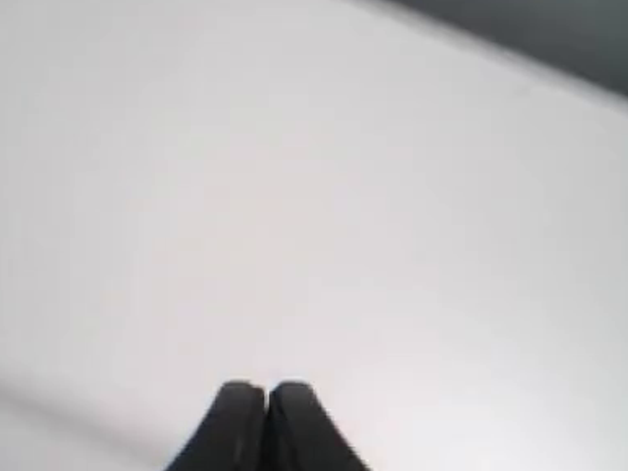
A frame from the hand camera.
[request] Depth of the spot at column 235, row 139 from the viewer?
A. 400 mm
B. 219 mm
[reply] A. 400 mm
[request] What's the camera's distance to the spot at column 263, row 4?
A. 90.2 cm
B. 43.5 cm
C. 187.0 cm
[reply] B. 43.5 cm
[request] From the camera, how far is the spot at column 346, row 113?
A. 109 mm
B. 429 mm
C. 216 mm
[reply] B. 429 mm
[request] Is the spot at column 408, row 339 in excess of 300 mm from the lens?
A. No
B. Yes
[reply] B. Yes
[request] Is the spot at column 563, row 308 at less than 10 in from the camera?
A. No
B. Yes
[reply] A. No
